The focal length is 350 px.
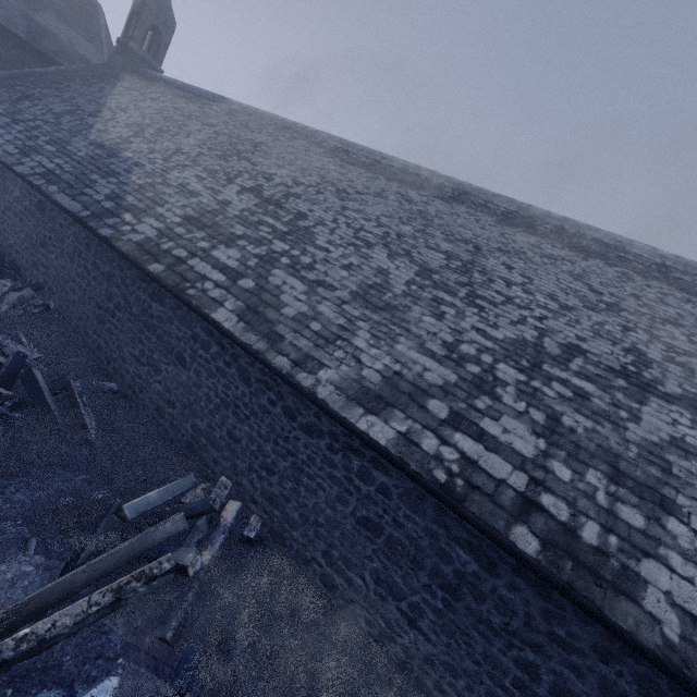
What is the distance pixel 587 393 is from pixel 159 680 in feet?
22.6

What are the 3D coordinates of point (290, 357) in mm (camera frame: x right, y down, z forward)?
(-976, 155, 5840)

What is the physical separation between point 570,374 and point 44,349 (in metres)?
10.4

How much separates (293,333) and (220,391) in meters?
1.76

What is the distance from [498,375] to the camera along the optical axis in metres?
5.89

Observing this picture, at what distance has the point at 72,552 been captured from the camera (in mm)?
4383

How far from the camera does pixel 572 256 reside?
8.93m

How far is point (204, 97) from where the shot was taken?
52.0 ft

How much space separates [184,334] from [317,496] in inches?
160

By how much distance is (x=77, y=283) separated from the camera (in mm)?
8602

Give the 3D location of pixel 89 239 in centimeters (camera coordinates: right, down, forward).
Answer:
(-630, -266, 848)

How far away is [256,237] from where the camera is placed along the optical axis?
8.26 metres

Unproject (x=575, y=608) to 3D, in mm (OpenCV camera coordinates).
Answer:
(2614, 2990, 4012)

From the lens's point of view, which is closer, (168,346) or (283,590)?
(283,590)

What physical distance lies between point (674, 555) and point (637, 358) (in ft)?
11.5

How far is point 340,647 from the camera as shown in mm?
4648

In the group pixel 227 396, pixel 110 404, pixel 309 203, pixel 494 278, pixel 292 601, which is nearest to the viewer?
pixel 292 601

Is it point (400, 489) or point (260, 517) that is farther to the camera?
point (260, 517)

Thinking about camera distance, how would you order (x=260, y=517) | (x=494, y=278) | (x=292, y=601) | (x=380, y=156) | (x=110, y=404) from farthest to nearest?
1. (x=380, y=156)
2. (x=494, y=278)
3. (x=110, y=404)
4. (x=260, y=517)
5. (x=292, y=601)

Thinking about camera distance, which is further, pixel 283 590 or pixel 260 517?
pixel 260 517

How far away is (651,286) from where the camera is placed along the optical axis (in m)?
8.16

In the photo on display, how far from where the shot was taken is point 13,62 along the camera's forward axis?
1723 centimetres

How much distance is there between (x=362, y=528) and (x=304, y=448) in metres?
1.47
